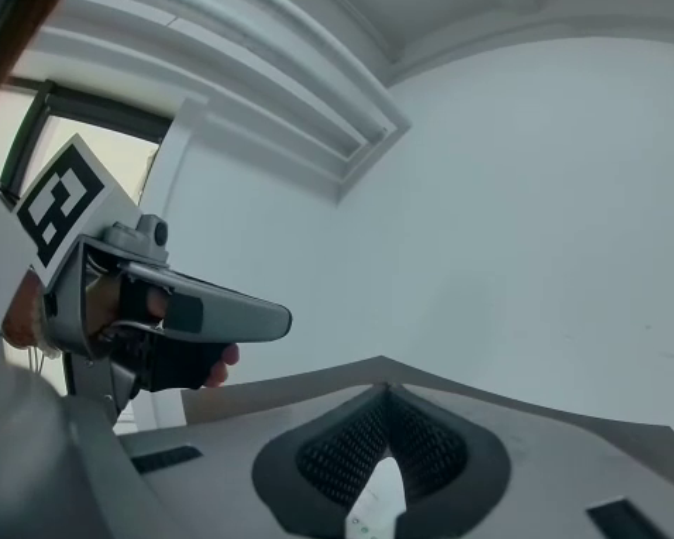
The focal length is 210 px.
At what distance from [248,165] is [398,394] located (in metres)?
1.449

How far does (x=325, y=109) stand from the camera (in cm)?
131.9

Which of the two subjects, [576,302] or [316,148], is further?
[316,148]

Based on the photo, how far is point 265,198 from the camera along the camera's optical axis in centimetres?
130.9

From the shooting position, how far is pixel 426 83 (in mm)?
1177

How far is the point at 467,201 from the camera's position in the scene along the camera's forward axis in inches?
32.82

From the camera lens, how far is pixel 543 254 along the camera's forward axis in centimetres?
55.9

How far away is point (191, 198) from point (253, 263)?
49.4 cm

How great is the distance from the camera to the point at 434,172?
0.996 m

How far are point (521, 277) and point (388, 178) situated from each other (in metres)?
0.959

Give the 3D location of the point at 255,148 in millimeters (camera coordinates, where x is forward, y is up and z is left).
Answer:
(1244, 742, 527)

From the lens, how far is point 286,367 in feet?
4.483

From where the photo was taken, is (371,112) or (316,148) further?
(316,148)

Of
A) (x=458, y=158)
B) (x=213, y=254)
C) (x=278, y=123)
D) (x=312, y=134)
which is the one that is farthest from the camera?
(x=312, y=134)

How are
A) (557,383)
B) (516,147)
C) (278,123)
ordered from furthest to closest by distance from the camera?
(278,123) > (516,147) > (557,383)

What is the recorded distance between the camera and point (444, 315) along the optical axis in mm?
830

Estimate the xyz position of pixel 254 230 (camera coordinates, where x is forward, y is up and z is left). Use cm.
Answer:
(127.3, 22.9, 49.5)

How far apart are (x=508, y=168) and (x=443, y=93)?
0.779 m

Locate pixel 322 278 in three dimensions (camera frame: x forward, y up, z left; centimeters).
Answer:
(156.4, -6.6, 10.8)

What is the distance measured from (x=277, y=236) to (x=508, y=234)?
1259mm

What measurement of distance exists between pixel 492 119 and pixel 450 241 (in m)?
0.712

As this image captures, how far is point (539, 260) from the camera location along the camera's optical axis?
570 millimetres

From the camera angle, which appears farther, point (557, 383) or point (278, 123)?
point (278, 123)
